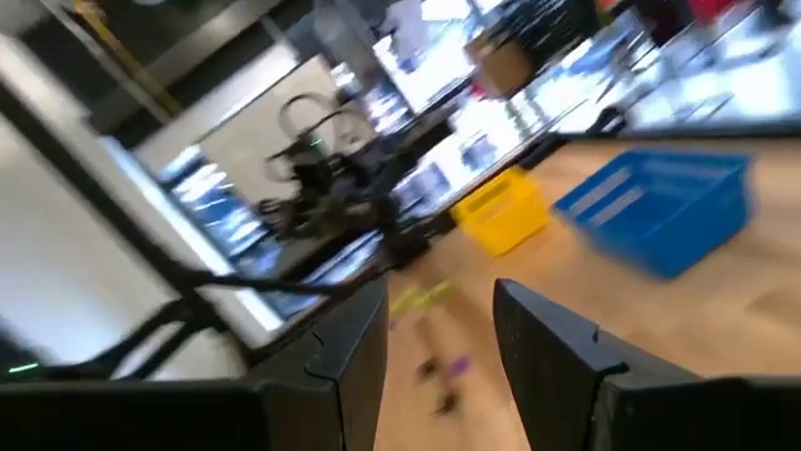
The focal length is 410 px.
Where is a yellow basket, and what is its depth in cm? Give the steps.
Position in the image: (502, 213)
Opposite edges: (470, 235), (537, 189)
Apparent span = sqrt((537 - 470)^2 + (235 - 189)^2) = 81 px
Actual span: about 10.6 cm
Depth = focal length * actual span / apparent span = 410 * 10.6 / 81 = 53.7 cm
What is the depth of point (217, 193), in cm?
283.0
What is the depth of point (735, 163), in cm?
32.2
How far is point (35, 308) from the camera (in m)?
2.012
